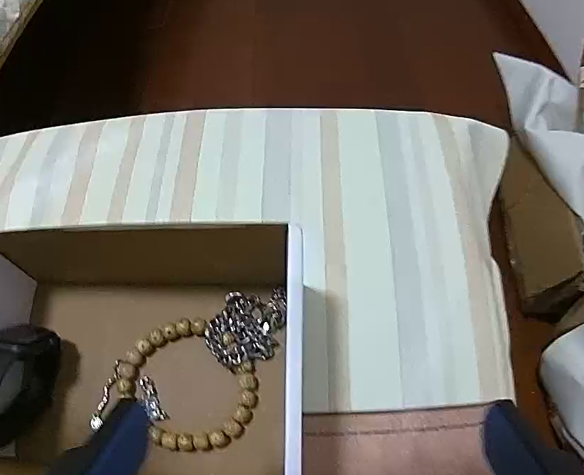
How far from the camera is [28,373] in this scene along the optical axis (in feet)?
0.651

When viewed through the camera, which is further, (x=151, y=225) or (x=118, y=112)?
(x=118, y=112)

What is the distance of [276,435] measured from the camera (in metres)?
0.213

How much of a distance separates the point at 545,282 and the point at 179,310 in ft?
1.792

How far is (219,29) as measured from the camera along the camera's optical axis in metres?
1.053

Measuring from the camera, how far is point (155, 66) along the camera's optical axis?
0.996 m

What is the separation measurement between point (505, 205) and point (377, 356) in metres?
0.562

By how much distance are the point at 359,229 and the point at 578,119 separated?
596mm

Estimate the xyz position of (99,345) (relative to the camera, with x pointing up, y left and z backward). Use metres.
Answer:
(-0.061, 0.114, -0.237)

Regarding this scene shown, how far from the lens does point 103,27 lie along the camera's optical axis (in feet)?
3.602

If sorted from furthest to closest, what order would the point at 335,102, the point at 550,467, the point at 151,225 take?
the point at 335,102 → the point at 151,225 → the point at 550,467

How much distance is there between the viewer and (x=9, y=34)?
0.491 metres

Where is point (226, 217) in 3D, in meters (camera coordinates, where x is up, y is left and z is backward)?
(0.013, 0.041, -0.274)

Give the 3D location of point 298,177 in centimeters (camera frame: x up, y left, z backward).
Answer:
(3.9, -0.4, -28.6)

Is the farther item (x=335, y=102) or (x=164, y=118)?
(x=335, y=102)

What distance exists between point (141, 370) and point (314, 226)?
0.438 ft

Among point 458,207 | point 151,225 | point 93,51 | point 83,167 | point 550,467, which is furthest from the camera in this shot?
point 93,51

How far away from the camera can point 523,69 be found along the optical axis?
0.692m

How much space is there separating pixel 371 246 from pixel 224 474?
6.11 inches

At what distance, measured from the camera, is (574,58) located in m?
0.819

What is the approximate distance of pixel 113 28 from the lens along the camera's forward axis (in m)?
1.092

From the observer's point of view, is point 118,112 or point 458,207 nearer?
point 458,207

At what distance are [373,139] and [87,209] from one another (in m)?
0.203
